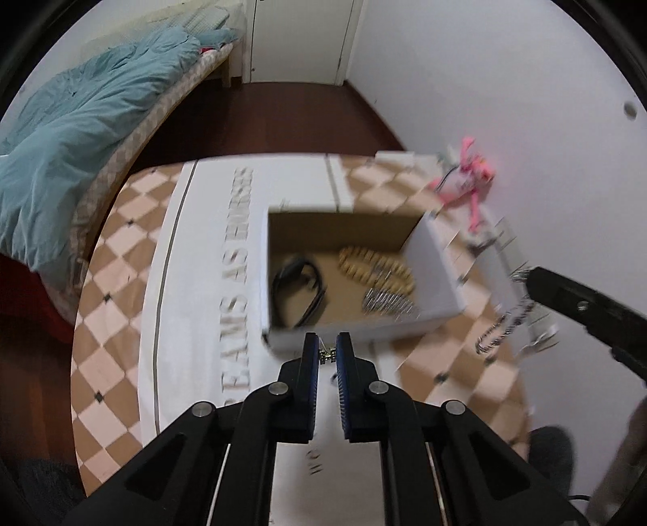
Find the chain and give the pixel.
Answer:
(502, 328)

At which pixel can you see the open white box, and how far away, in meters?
[356, 330], 0.192 meters

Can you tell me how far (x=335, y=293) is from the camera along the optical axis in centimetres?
27.3

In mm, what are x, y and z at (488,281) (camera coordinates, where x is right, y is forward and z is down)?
(588, 754, 23)

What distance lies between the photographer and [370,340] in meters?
0.24

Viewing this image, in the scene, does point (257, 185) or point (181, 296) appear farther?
point (257, 185)

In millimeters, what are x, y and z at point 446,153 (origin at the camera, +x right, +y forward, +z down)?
(506, 855, -503)

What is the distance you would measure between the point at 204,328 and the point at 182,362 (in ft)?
0.14

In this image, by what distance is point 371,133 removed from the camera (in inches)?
54.99

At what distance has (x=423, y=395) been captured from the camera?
228mm

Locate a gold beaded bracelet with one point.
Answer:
(376, 269)

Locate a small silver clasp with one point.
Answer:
(326,356)

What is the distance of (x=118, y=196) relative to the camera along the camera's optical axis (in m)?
0.29

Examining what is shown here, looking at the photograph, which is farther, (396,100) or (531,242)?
(396,100)

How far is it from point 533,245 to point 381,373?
0.68 m

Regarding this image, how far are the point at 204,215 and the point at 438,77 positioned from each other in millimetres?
1169

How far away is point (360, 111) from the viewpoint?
1.58 meters

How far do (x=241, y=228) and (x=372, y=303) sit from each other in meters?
0.18

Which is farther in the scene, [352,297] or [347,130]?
[347,130]

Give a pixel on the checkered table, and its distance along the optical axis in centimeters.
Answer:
(113,324), 20.5 centimeters

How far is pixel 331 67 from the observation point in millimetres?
1685

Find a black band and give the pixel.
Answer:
(299, 291)

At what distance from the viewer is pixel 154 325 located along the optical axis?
218 mm
